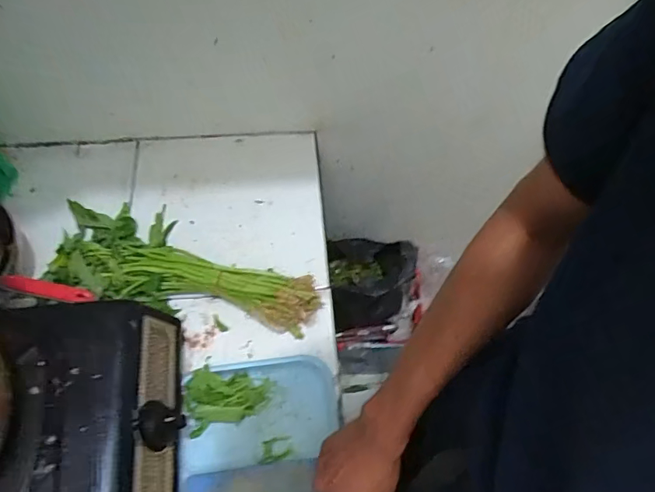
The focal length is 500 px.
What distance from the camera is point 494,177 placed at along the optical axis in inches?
42.63

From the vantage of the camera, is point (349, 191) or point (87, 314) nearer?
point (87, 314)

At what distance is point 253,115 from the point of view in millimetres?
825

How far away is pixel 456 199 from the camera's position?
110.9 cm

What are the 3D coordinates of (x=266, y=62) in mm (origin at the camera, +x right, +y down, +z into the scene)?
(-92, -277, 764)

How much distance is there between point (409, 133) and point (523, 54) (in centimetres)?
22.8

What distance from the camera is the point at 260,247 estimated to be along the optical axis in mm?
755

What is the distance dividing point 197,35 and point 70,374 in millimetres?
460

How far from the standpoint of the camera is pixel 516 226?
413 millimetres

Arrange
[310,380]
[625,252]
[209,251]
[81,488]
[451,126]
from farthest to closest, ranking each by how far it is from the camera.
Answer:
[451,126] → [209,251] → [310,380] → [81,488] → [625,252]

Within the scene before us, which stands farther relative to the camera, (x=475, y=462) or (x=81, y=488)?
(x=81, y=488)

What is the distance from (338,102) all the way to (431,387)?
512 millimetres

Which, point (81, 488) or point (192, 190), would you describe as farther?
point (192, 190)

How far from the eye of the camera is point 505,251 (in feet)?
1.386

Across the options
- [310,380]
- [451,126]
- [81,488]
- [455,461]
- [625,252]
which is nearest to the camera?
[625,252]

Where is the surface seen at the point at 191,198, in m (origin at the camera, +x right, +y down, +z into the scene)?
(-0.213, -0.075, 0.790)

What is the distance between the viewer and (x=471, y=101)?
35.67 inches

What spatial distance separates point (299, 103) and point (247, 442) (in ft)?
1.681

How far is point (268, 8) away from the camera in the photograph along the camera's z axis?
2.217ft

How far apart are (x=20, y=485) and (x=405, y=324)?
2.815ft

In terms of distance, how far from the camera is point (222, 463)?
0.599 m

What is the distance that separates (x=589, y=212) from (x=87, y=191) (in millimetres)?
707

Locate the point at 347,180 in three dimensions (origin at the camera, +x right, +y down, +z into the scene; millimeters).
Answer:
(40, -130, 1008)
